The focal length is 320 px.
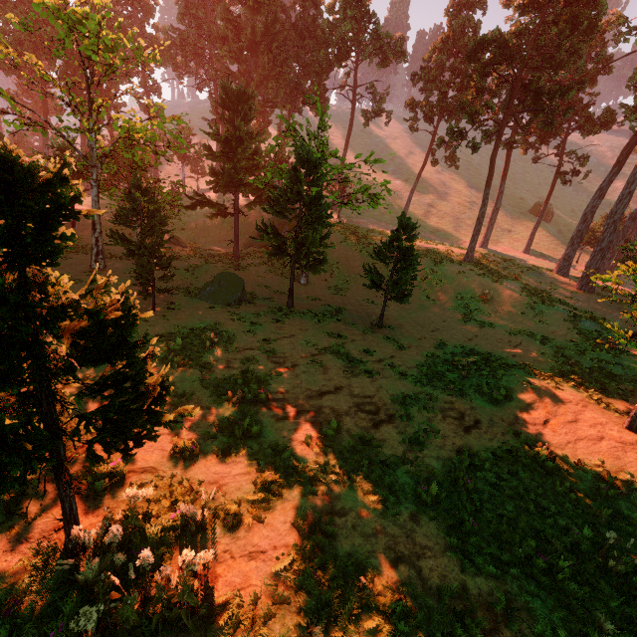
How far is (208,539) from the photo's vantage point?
583 centimetres

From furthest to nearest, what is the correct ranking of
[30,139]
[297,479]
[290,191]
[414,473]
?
[30,139]
[290,191]
[414,473]
[297,479]

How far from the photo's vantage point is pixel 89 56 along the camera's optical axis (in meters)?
14.9

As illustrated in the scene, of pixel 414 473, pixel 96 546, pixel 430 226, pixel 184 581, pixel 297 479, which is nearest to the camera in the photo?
pixel 184 581

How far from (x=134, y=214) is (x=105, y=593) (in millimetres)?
16504

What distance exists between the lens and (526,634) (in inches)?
199

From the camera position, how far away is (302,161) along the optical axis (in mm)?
16422

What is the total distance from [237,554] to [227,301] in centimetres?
1434

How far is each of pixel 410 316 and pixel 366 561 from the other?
17.2 m

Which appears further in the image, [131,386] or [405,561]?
[405,561]

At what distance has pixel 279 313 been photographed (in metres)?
17.9

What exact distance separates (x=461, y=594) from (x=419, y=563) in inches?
29.5

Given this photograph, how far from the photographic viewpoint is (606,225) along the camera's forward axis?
24.7m

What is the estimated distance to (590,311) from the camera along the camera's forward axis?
21781 mm

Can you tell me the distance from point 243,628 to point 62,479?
11.3 feet

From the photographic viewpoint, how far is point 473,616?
5.21 metres

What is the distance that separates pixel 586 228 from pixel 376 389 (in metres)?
29.0

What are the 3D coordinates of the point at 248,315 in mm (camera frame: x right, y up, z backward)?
(-3814, 189, -17312)

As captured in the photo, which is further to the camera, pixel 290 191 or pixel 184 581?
pixel 290 191

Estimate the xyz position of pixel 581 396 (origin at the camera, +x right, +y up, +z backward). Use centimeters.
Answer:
(954, -283, -1155)

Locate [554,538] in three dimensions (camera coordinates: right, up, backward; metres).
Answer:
(5.02, -4.69, -6.77)

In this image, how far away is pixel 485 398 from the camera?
39.9ft

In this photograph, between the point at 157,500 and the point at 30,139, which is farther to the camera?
the point at 30,139
